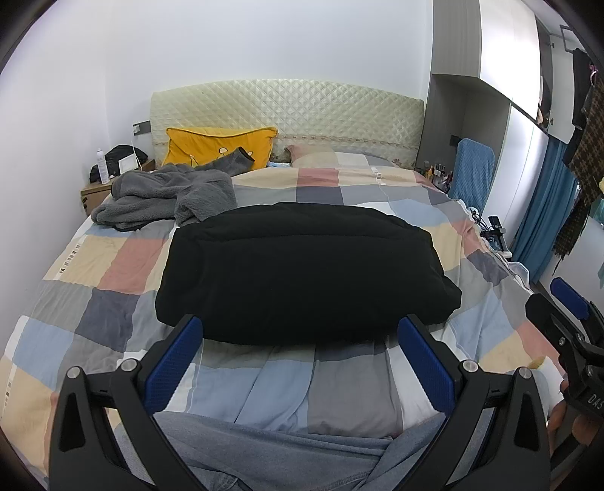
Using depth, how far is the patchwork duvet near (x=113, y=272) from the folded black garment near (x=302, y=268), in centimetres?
53.6 cm.
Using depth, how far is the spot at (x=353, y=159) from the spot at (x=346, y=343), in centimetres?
99.5 cm.
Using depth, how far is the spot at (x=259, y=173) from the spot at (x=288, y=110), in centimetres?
54.5 cm.
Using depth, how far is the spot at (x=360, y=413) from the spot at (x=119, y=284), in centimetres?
60.1 cm.
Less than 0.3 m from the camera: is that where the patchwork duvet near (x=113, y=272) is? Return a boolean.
False
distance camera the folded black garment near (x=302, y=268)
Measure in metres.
0.349 m.
